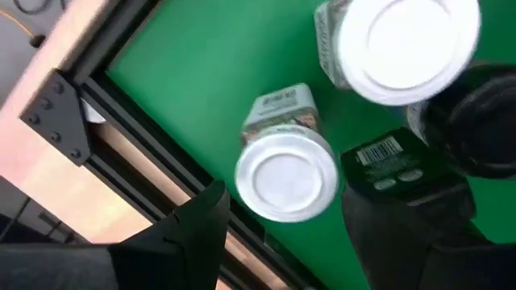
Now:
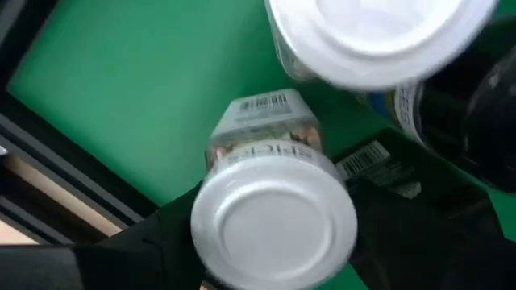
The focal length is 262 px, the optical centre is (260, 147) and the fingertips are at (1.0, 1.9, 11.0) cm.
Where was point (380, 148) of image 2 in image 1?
[393, 142]
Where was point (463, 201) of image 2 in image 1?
[445, 183]
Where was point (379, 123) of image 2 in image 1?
[398, 123]
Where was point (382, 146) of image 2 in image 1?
[396, 140]
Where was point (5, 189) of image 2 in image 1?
[96, 149]
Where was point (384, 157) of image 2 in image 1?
[396, 149]
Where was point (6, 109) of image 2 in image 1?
[105, 86]
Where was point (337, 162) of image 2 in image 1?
[357, 151]
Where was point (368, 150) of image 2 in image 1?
[384, 143]
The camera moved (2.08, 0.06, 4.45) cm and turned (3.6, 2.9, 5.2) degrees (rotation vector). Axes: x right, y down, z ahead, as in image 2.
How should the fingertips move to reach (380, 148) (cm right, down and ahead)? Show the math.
Same point in image 1: (393, 142)
Lens distortion: small
Without the rotation = (393, 142) rotated by (-3.6, -2.9, -5.2) degrees = (376, 147)
Shift in x = 376 − 380 = -4 px, too small to triangulate
Depth ≈ 15.2 cm
Right of the camera = (x − centre x) × depth / focal length = (380 − 260) × 15.2 / 262 = 7.0 cm
Down from the camera = (y − centre y) × depth / focal length = (148 − 147) × 15.2 / 262 = 0.1 cm
Offset = (right, down, depth) − fingertips = (7.0, 0.1, 15.2) − (1.0, 1.9, 11.0) = (6.0, -1.8, 4.2) cm
Between the fingers? no
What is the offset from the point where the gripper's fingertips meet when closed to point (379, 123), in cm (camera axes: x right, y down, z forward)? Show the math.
Same point in image 1: (398, 123)
Lens distortion: small
Without the rotation = (398, 123) rotated by (-3.6, -2.9, -5.2) degrees = (379, 128)
Shift in y = 128 − 123 = 5 px, too small to triangulate
Depth ≈ 17.2 cm
Right of the camera = (x − centre x) × depth / focal length = (379 − 260) × 17.2 / 262 = 7.8 cm
Down from the camera = (y − centre y) × depth / focal length = (123 − 147) × 17.2 / 262 = -1.6 cm
Offset = (right, down, depth) − fingertips = (7.8, -1.6, 17.2) − (1.0, 1.9, 11.0) = (6.8, -3.5, 6.2) cm
Between the fingers? no
